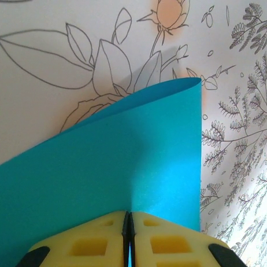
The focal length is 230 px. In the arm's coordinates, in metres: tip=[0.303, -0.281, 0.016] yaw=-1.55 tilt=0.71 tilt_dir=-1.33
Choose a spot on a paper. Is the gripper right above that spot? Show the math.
Paper: at (111, 162)
Spot straight below the gripper: (126, 219)
Offset right in the image ≈ -0.009 m
Offset up in the image ≈ 0.030 m
Image right, in the arm's axes = (cos(yaw), sin(yaw)) = (cos(-1.55), sin(-1.55)) = (0.021, -1.000)
Image up, in the arm's axes = (-sin(yaw), cos(yaw)) = (1.000, 0.021)
Move = offset right · image right + offset up · image up = -0.009 · (0.021, -1.000) + 0.030 · (1.000, 0.021) = (0.030, 0.010) m
New position = tip + move = (0.303, -0.281) + (0.030, 0.010) = (0.333, -0.271) m
Length of the move = √(0.030² + 0.010²) = 0.032 m
Lined up (within 0.02 m)? 0.032 ≥ 0.02, so no
